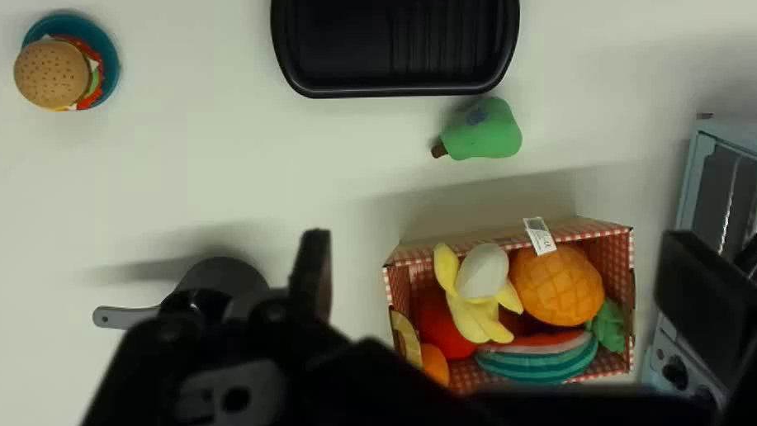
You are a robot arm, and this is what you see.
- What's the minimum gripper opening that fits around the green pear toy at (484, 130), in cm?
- Approximately 8.6 centimeters.
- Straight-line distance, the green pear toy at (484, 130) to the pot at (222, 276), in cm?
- Approximately 32.2 centimeters.
